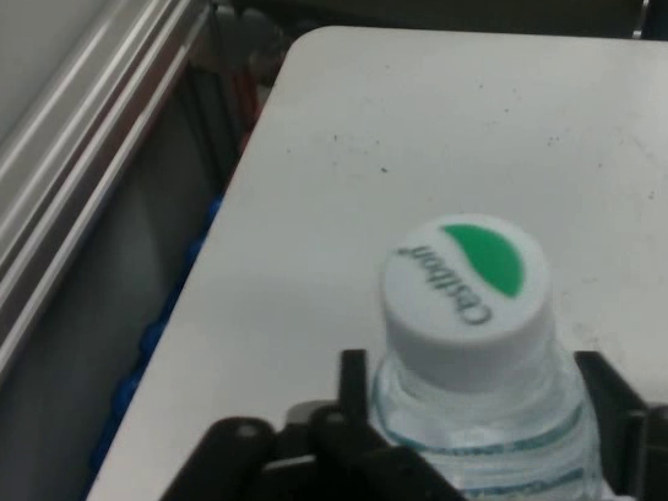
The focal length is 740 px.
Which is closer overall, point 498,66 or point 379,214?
point 379,214

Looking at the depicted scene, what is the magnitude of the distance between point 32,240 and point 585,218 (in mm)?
356

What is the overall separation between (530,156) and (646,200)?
6.8 cm

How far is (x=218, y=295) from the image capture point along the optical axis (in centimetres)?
38.9

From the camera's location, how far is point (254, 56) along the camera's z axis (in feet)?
2.475

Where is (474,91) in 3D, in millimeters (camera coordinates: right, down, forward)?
(89, -101, 470)

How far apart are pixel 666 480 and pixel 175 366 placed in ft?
0.940

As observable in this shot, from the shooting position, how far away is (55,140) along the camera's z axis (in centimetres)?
55.4

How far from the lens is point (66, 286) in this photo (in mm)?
650

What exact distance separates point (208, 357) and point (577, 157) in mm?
234

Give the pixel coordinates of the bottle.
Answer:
(474, 361)

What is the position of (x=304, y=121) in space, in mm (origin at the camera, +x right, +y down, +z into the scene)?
(-19, -82, 471)

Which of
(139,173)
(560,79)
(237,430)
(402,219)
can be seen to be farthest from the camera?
(139,173)

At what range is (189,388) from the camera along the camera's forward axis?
0.354 meters

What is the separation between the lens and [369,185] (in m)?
0.428

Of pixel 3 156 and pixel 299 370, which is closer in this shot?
pixel 299 370

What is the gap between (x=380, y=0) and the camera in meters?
0.566

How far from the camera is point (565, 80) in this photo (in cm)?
46.5
